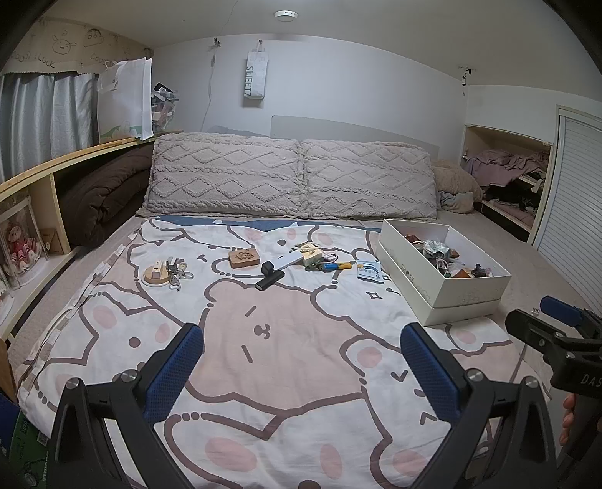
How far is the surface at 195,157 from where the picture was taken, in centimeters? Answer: Around 84.7 centimeters.
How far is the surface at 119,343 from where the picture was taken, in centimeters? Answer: Around 28.3 centimeters.
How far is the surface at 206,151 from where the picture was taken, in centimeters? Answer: Around 86.4 centimeters.
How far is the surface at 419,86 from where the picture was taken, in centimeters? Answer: Around 119.0 centimeters.
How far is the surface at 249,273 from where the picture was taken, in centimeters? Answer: Around 54.5 centimeters.
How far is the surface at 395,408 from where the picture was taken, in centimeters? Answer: Around 25.1 centimeters.
